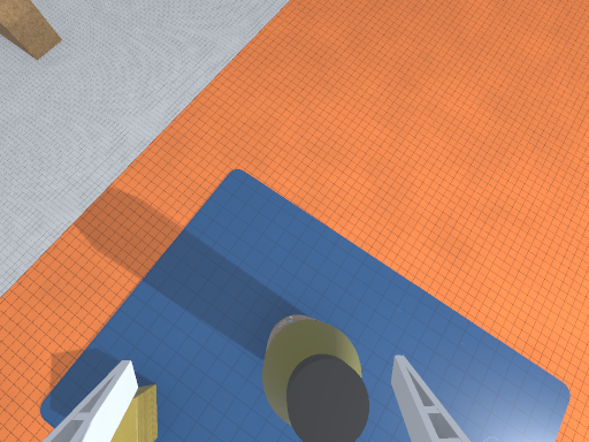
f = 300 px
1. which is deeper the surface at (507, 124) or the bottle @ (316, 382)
the surface at (507, 124)
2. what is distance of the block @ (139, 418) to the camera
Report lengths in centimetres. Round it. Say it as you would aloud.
twenty-two centimetres
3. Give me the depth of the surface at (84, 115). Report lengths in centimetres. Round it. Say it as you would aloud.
one hundred thirty-five centimetres
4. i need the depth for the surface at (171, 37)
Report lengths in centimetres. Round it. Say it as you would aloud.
one hundred forty-nine centimetres
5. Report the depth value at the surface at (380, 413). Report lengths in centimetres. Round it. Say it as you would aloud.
twenty-six centimetres
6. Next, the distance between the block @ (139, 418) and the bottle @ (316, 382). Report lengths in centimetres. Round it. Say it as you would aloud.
eighteen centimetres
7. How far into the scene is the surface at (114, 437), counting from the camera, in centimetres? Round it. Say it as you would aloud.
twenty-one centimetres
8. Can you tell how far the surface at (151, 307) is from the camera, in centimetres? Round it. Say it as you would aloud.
twenty-seven centimetres
